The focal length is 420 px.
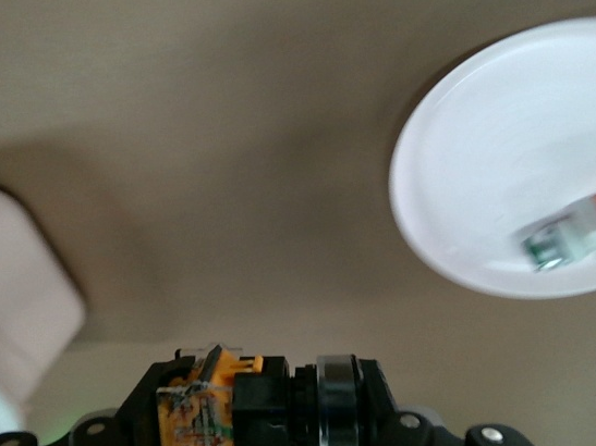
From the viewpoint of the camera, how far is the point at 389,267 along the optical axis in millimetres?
349

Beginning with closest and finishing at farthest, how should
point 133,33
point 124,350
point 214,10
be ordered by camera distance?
1. point 214,10
2. point 133,33
3. point 124,350

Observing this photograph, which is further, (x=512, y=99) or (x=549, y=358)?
(x=549, y=358)

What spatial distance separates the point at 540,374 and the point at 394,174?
0.239m

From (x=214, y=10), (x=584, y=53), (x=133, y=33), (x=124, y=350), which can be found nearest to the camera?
(x=584, y=53)

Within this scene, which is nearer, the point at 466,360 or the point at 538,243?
the point at 538,243

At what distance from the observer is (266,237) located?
0.365 m

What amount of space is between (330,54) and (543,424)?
0.393 metres

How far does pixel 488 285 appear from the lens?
31.6 cm

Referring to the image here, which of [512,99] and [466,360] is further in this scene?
[466,360]

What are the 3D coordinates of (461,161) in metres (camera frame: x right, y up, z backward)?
(0.109, 0.041, -0.282)

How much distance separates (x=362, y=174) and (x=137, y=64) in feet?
0.603

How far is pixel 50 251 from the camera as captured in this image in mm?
437

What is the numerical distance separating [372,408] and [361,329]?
0.916 feet

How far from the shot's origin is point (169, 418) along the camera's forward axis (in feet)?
0.425

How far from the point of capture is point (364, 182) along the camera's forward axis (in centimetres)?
31.3

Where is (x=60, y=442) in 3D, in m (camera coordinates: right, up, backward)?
(-0.065, -0.060, -0.113)

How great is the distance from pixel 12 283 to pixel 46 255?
0.052 m

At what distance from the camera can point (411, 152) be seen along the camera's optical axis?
28.1cm

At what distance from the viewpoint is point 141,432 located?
121mm

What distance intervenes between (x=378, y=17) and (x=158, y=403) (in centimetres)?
23.6

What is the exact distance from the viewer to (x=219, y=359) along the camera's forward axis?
0.144 metres

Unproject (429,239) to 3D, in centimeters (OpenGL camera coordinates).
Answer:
(9.7, -1.2, -31.0)
